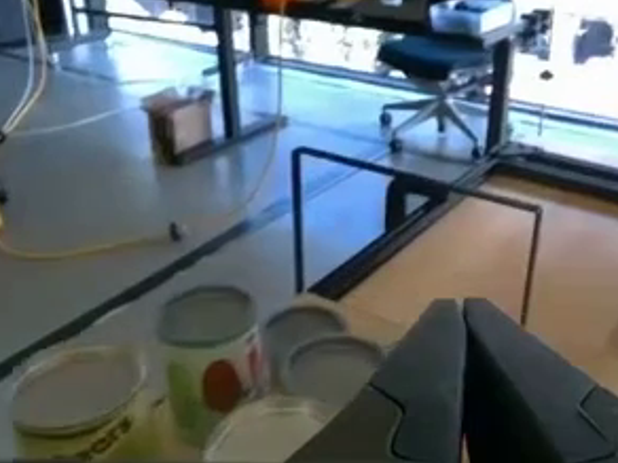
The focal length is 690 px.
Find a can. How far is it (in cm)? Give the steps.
Pixel: (81, 406)
Edges: (11, 403), (151, 403)
Span in pixels = 151 - 11 = 140 px
True span ~ 6.5 cm
Depth = focal length * true span / span in pixels = 690 * 6.5 / 140 = 32.0 cm
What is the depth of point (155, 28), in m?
4.358
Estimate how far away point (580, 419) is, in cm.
6.7
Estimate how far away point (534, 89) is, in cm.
360.2
